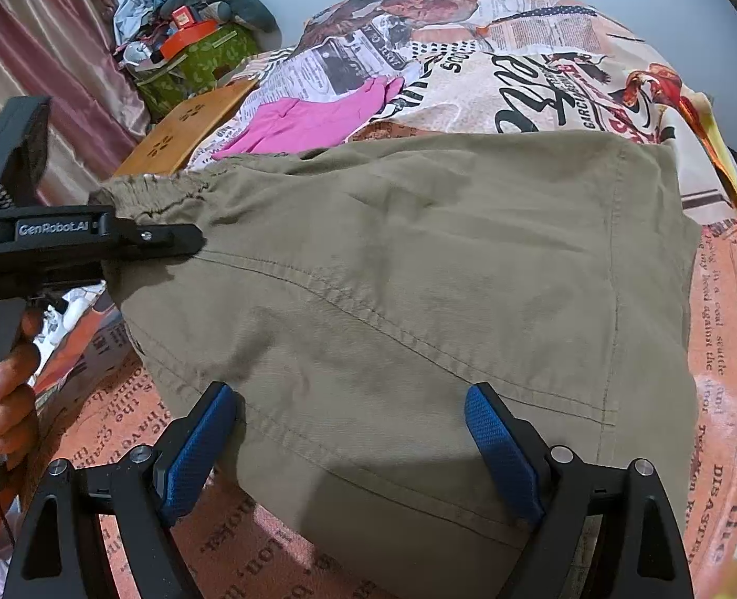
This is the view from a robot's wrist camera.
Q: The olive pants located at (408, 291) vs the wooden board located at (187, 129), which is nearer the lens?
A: The olive pants.
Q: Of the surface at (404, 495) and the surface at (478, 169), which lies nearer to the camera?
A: The surface at (404, 495).
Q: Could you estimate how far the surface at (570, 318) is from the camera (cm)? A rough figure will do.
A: 12 cm.
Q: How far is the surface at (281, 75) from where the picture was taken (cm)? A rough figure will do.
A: 50 cm.
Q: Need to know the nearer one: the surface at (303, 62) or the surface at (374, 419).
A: The surface at (374, 419).
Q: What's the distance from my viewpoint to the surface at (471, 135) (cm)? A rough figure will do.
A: 21 cm.
